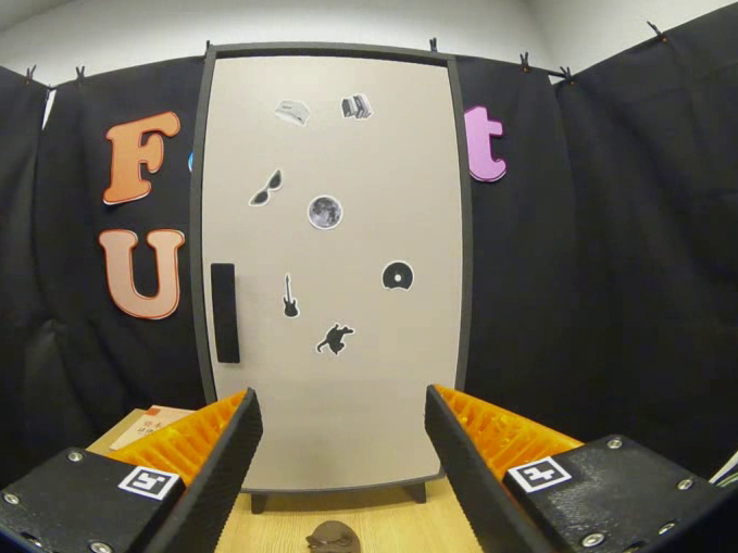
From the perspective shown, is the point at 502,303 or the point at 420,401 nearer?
the point at 420,401

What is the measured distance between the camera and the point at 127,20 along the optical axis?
2.701ft

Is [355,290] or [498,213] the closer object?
[355,290]

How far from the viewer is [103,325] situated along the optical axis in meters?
0.94

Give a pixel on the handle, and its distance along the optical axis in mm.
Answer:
(225, 314), 406 mm

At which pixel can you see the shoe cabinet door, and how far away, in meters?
[333,276], 0.450 meters

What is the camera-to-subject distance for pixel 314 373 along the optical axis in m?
0.46

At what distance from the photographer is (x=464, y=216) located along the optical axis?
1.564 ft

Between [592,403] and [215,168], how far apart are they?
1.25 meters

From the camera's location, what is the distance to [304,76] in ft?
1.34

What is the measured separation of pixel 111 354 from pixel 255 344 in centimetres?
90.3

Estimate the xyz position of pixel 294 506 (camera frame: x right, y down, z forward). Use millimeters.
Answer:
(-137, 552, 574)

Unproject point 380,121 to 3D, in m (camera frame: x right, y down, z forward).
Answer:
(0.020, -0.238, 0.436)

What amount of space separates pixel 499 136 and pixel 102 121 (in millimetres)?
1366

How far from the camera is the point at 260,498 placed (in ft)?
1.91

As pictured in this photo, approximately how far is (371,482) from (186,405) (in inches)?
30.64

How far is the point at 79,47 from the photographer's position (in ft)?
2.59

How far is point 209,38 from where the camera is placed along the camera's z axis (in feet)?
2.99

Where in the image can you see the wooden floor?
[414,548]
